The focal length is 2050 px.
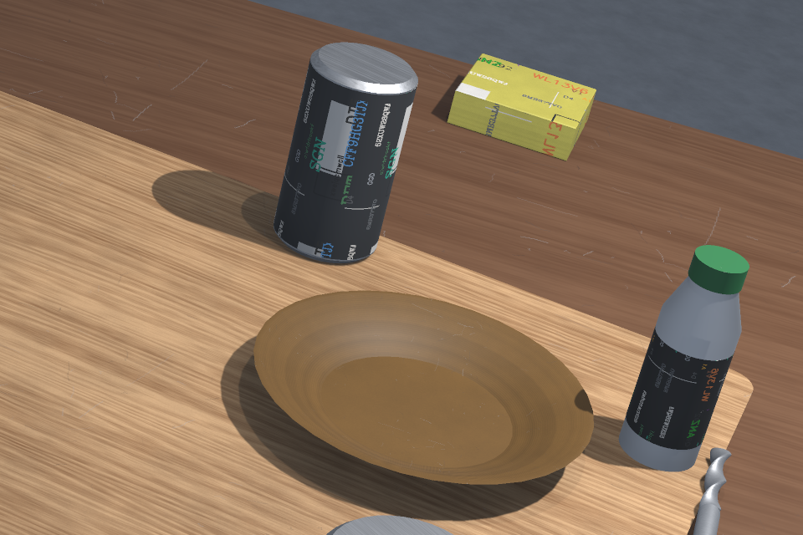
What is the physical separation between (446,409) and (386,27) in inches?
121.60

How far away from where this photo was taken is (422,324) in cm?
118.3

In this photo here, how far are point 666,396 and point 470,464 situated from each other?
0.115 meters

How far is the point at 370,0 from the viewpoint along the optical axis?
427.6 cm

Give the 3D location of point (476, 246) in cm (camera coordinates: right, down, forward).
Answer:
(4.8, -1.4, 132.3)

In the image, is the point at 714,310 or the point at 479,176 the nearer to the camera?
the point at 714,310

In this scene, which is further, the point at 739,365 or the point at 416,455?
the point at 739,365

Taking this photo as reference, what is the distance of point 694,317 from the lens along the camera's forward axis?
1.091m

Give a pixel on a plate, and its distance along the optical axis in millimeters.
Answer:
(423, 387), 1143 millimeters

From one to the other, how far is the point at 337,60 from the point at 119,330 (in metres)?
0.215

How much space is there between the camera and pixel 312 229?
1.241 m

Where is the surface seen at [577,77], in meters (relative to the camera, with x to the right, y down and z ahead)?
(0.357, -0.386, 4.160)

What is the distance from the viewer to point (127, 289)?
1.171 m

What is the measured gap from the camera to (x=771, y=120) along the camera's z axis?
4.194 metres

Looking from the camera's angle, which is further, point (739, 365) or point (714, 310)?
point (739, 365)

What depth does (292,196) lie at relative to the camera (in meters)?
1.243

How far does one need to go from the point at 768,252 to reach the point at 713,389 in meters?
0.325

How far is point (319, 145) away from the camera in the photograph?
1218 mm

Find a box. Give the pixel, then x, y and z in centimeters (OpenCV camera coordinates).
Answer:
(522,106), at (8.7, -11.6, 147.3)
